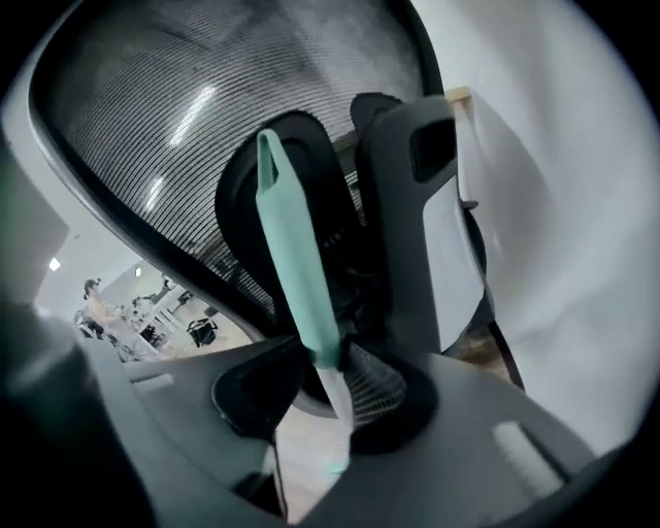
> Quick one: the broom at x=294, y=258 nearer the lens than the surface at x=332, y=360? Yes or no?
Yes.
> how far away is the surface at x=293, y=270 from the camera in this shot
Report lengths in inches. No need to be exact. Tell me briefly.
The camera sees the surface at x=293, y=270 at a depth of 3 inches.
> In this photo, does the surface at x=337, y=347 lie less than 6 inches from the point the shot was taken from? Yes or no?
Yes.
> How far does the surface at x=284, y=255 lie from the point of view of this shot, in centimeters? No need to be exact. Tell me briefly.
The camera is separated from the surface at x=284, y=255 by 7 centimeters.
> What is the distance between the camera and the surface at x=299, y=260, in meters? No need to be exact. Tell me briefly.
The surface at x=299, y=260 appears at a camera distance of 0.07 meters.
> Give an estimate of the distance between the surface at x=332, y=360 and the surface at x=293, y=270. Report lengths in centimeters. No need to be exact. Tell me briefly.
The distance separating the surface at x=332, y=360 and the surface at x=293, y=270 is roughly 7 centimeters.
